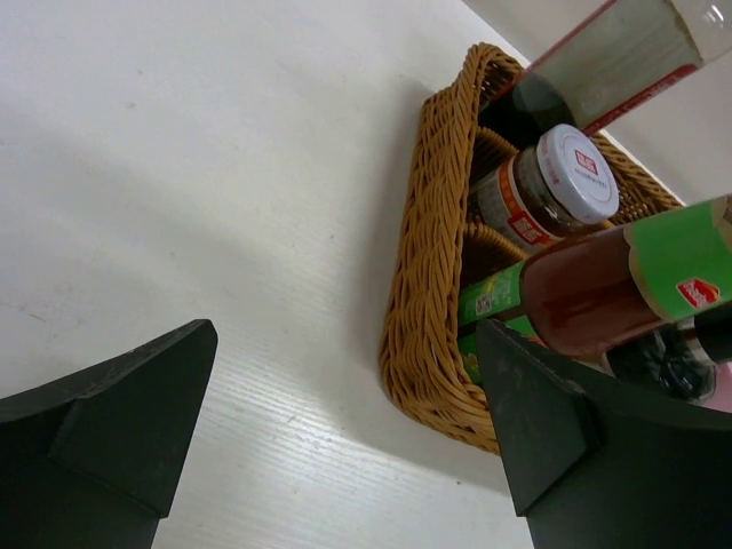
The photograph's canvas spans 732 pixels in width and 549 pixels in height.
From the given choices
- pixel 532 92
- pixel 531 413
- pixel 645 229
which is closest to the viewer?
pixel 531 413

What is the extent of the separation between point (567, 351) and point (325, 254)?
141 millimetres

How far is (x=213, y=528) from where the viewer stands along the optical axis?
0.19 meters

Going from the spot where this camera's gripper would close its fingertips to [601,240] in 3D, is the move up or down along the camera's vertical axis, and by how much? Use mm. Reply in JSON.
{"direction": "up", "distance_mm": 33}

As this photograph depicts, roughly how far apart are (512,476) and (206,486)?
13.4 cm

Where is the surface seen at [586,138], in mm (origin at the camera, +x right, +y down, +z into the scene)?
(141, -88, 273)

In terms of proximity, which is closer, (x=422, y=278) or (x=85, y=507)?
(x=85, y=507)

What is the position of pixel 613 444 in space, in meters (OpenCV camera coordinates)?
(0.040, 0.026, 0.069)

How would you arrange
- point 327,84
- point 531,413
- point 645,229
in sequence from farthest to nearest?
point 327,84 > point 645,229 > point 531,413

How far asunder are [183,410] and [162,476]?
18 mm

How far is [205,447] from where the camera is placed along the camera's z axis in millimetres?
196

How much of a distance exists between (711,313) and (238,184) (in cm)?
24.4

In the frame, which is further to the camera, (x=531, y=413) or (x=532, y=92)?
(x=532, y=92)

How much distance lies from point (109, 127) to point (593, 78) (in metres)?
0.27

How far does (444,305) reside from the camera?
0.722 feet

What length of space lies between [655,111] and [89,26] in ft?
2.09

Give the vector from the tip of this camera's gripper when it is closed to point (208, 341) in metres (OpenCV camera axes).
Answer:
(-0.044, 0.003, -0.003)

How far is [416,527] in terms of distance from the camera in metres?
0.23

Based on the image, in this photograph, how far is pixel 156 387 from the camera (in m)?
0.11

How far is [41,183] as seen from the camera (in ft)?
0.66

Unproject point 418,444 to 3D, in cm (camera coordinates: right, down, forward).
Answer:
(3.4, 9.3, 25.3)

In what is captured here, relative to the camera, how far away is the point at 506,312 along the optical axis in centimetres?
21.1

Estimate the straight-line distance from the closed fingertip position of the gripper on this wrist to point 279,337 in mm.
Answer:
92

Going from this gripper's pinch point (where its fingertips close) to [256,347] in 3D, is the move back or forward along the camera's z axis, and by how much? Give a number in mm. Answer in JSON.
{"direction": "forward", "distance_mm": 76}

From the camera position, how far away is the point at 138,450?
0.329 feet

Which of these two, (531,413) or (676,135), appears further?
(676,135)

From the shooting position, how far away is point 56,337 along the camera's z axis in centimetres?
18.2
